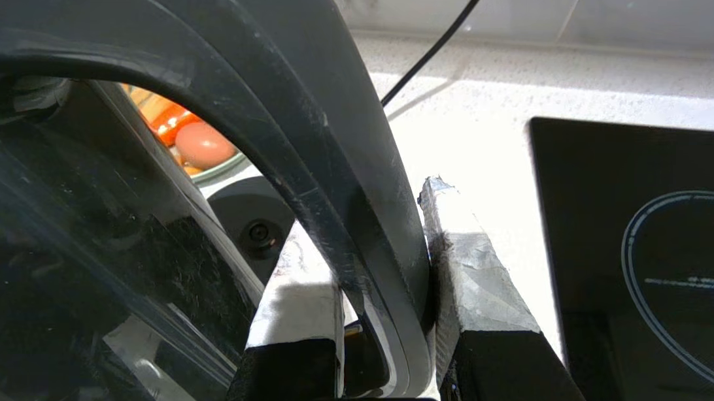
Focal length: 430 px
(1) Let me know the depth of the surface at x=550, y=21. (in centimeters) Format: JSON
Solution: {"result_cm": 45.2}
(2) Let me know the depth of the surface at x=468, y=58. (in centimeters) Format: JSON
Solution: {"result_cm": 49.0}
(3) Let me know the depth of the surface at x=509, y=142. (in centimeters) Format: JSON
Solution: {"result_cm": 45.4}
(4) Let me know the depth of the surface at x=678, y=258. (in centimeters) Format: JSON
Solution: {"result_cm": 37.8}
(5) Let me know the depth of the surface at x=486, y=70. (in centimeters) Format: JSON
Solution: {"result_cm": 49.4}
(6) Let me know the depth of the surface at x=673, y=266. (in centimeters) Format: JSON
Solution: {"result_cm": 37.5}
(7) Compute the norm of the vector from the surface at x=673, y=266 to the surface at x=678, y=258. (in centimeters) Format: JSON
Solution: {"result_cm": 1.0}
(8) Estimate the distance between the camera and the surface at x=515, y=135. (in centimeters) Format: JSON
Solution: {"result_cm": 45.8}
